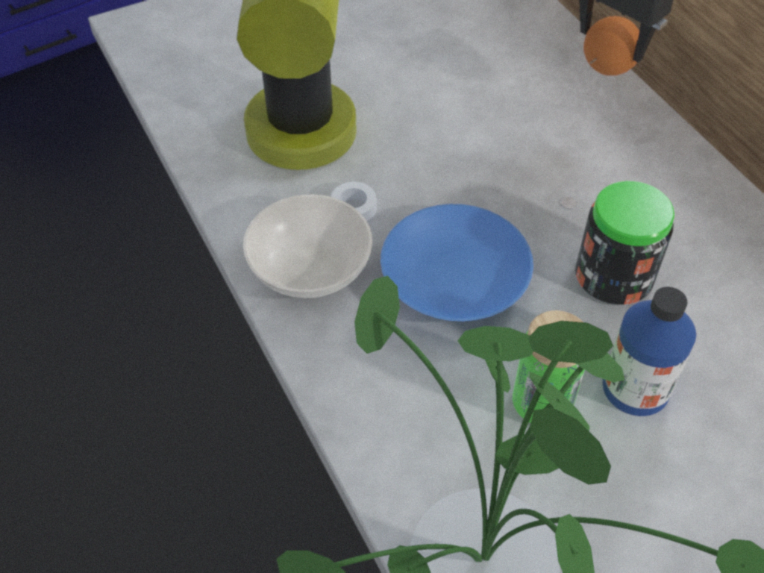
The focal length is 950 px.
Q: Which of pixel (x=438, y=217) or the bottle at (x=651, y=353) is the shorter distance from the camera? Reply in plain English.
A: The bottle at (x=651, y=353) is closer.
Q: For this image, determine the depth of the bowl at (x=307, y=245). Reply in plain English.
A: Roughly 107.3 centimeters from the viewpoint.
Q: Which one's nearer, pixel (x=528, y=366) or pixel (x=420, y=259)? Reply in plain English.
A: Pixel (x=528, y=366) sits closer.
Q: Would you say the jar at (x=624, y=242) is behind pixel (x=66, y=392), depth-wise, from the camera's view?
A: no
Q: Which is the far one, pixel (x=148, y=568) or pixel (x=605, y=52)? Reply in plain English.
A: Pixel (x=148, y=568).
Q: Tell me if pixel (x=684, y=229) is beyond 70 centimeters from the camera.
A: yes
